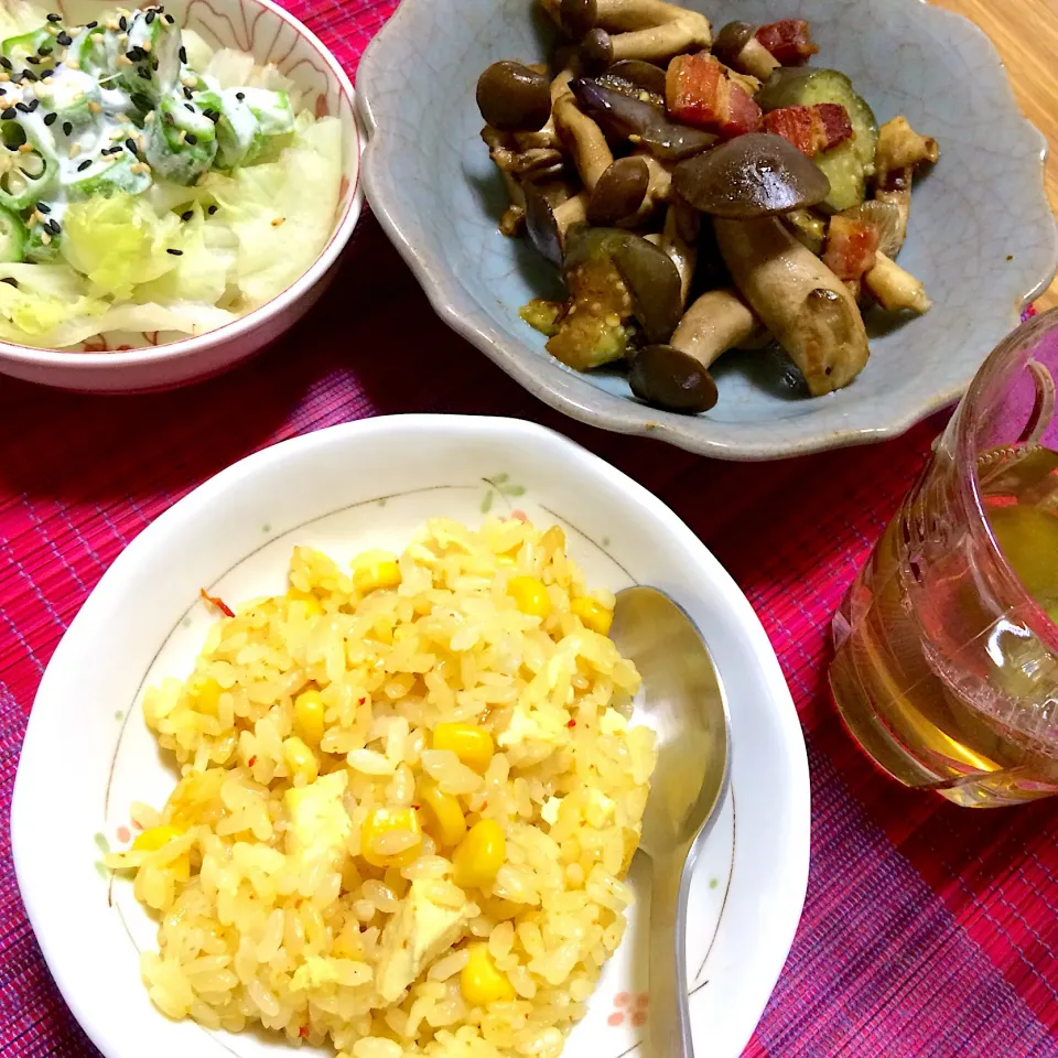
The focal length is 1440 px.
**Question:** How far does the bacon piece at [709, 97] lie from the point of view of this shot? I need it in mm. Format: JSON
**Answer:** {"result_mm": 285}

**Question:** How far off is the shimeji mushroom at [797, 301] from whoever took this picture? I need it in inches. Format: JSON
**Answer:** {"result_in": 10.8}

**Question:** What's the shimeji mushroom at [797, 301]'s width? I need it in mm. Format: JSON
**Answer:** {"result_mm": 16}

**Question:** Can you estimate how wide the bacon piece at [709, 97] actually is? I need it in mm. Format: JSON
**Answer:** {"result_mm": 13}

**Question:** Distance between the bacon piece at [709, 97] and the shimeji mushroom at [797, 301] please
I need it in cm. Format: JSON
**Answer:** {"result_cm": 4.6}

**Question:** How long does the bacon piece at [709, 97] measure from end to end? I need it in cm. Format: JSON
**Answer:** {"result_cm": 2.1}

